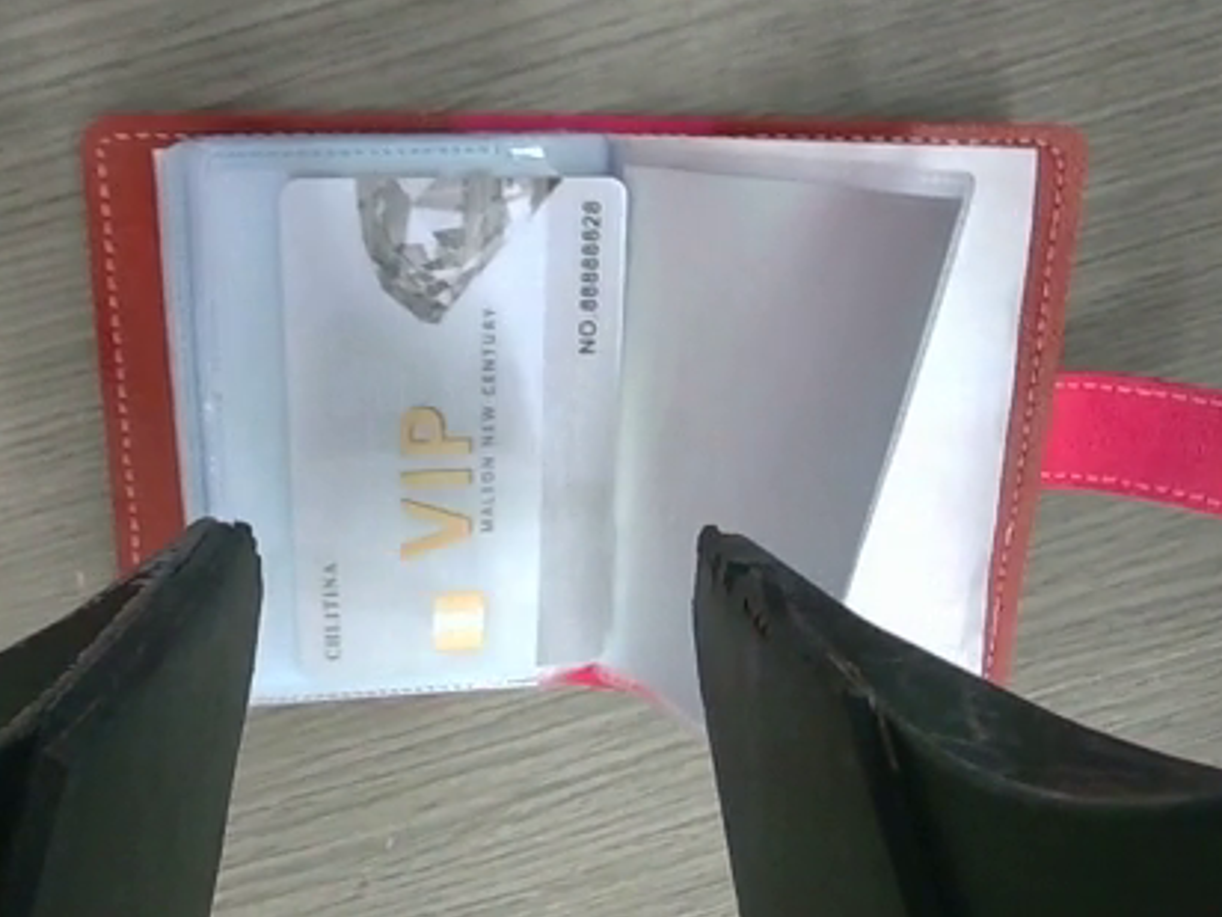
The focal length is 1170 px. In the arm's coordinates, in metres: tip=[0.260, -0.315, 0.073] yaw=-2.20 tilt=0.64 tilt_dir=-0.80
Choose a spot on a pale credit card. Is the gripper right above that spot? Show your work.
Pale credit card: pixel (452, 304)
Spot straight below the gripper: (439, 458)
Offset right in the picture ≈ 0.003 m
Offset up in the picture ≈ 0.025 m
Picture right, in the arm's axes = (cos(yaw), sin(yaw)) = (cos(-2.20), sin(-2.20)) = (-0.589, -0.808)
Picture up, in the arm's axes = (-sin(yaw), cos(yaw)) = (0.808, -0.589)
Move = offset right × picture right + offset up × picture up = 0.003 × (-0.589, -0.808) + 0.025 × (0.808, -0.589) = (0.018, -0.017) m
Goal = tip + move = (0.260, -0.315) + (0.018, -0.017) = (0.278, -0.332) m
Length of the move = √(0.018² + (-0.017)²) = 0.025 m
Lined up (within 0.02 m)? 0.025 ≥ 0.02, so no
